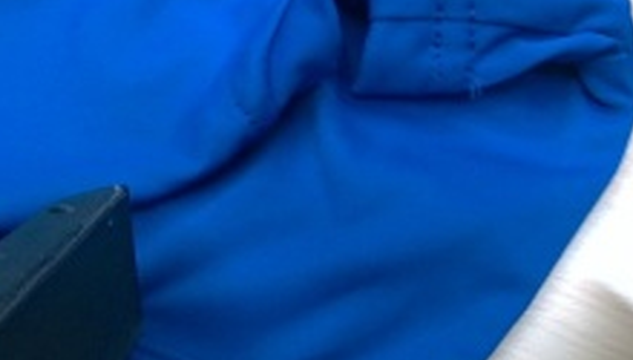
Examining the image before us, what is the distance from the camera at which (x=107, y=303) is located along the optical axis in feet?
0.254

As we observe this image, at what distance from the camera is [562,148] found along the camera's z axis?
9.9cm

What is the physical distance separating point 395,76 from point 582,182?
0.034 metres

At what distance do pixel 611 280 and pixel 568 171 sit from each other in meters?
0.022

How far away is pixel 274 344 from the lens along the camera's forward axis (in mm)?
85

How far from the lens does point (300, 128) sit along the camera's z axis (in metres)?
0.102

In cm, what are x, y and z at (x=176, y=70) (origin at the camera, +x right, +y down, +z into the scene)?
(-2.4, -1.9, 10.9)

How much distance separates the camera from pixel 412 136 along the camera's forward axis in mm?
100

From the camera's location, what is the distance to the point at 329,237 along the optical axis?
0.299 feet

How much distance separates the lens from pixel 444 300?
88mm

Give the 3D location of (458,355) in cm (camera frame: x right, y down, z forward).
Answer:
(2.0, 2.5, 8.8)

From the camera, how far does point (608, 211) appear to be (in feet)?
0.341

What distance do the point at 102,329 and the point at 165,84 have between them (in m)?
0.046

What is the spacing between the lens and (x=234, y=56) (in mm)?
109

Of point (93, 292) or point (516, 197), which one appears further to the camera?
point (516, 197)

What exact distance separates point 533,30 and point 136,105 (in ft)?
0.225

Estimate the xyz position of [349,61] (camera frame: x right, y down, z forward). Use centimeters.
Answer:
(0.6, -2.0, 10.6)

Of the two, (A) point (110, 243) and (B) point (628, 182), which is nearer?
(A) point (110, 243)
